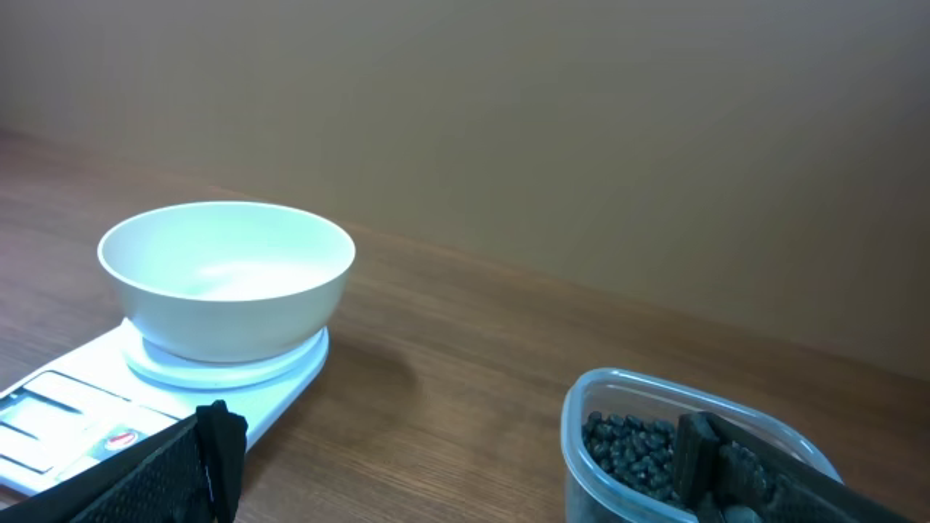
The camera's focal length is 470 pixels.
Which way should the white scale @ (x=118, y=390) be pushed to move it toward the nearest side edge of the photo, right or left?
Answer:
Left
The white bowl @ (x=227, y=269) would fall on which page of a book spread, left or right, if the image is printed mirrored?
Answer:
Right
